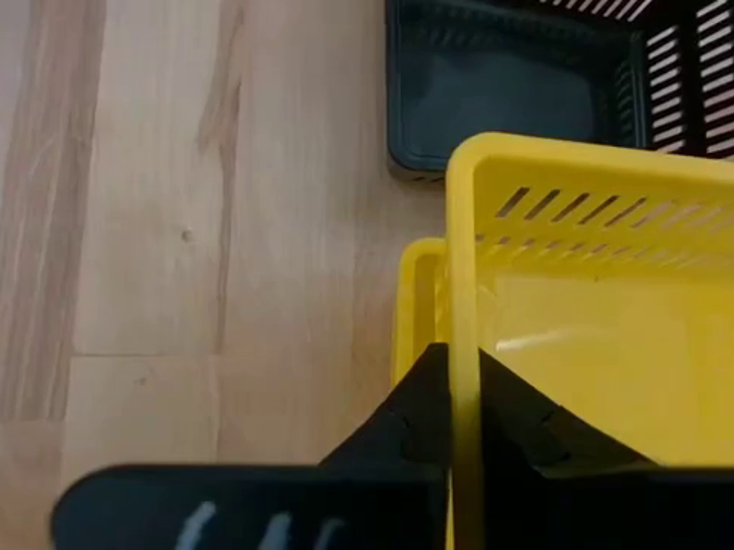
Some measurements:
The segment joining the surface at (652, 433) and the surface at (600, 378) has a length of 2.7 cm.
From the viewpoint of this photo, the surface at (675, 121) is 21.1 cm away.
The photo places the surface at (457, 135) at a depth of 20.3 cm.
For the surface at (297, 95) versus the surface at (652, 433), the deeper object is the surface at (297, 95).
Between the surface at (393, 129) and the surface at (600, 378), the object deeper in the scene is the surface at (393, 129).
